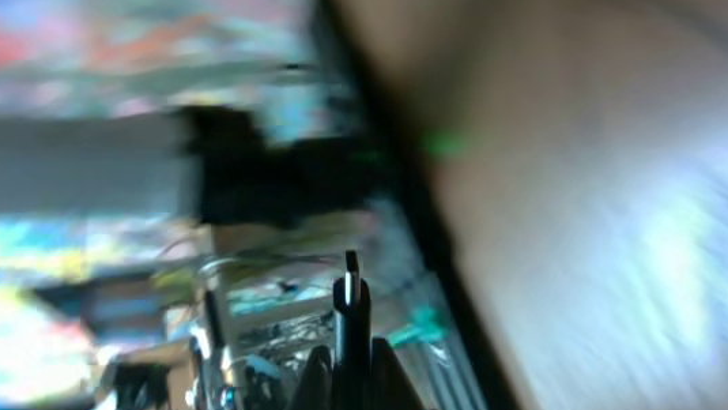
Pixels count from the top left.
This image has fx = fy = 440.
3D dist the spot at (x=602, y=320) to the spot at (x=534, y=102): 116 mm.
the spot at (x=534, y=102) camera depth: 241 mm.
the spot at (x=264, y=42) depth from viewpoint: 966 mm.
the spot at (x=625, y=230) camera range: 206 mm.
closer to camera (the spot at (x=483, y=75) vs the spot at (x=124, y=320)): The spot at (x=483, y=75).
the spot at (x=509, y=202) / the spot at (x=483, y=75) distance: 78 mm.
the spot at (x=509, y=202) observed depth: 266 mm.
